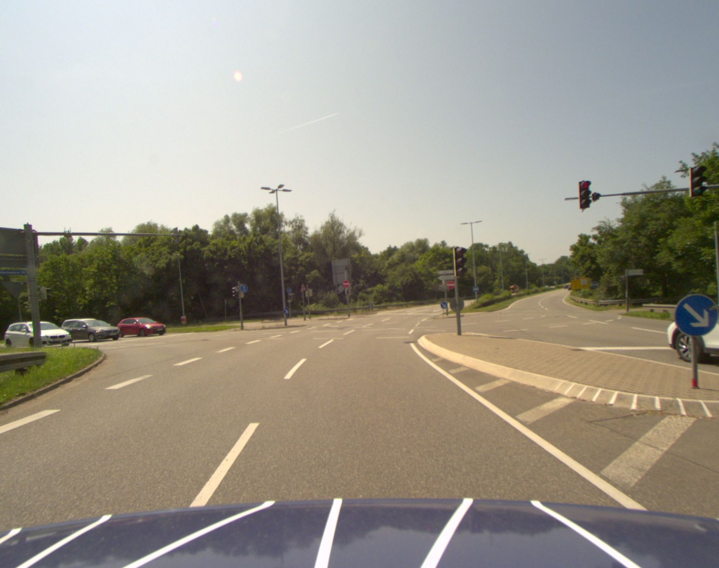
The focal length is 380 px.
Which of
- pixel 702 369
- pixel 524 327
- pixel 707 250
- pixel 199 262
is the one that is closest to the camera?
pixel 702 369

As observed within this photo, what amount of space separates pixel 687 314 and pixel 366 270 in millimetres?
65530

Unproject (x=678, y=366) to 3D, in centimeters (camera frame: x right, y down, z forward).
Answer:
(696, 182, 880)

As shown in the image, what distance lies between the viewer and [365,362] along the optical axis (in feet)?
34.2

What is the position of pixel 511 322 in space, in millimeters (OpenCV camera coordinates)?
(8936, 2308, 23397)

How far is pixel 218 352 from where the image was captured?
13.6 meters

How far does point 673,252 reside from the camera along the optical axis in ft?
92.8

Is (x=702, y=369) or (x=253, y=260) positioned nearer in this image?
(x=702, y=369)

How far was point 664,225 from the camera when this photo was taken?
32.7 meters

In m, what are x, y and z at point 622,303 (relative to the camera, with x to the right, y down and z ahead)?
(23.34, 1.78, 35.84)

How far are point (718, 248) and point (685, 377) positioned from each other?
73.3 ft

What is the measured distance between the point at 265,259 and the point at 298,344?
3940 cm

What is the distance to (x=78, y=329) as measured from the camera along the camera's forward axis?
2454 centimetres

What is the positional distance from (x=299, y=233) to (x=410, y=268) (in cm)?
2534

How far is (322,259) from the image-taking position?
69.6 m

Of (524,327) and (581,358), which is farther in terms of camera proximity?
(524,327)

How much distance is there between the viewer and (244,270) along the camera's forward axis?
164 feet

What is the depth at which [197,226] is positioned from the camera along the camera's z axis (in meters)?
51.6

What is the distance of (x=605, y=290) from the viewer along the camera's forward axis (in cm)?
3999

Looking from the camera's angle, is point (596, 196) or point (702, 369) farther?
point (596, 196)

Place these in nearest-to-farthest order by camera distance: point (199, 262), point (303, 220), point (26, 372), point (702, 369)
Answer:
point (26, 372), point (702, 369), point (199, 262), point (303, 220)

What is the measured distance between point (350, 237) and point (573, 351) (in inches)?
2548

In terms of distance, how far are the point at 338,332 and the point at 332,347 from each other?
25.1 ft
